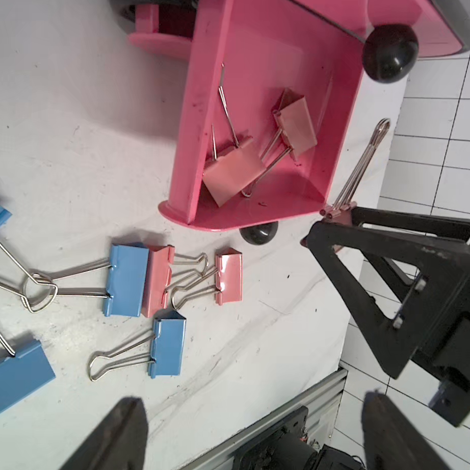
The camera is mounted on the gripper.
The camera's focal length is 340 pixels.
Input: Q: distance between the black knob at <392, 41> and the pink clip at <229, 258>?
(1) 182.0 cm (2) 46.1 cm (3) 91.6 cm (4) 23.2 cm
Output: (4)
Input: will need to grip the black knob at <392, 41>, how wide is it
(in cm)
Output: 2.8 cm.
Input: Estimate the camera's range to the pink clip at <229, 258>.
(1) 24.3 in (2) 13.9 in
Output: (2)
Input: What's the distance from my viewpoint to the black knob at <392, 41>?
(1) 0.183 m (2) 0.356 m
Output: (1)
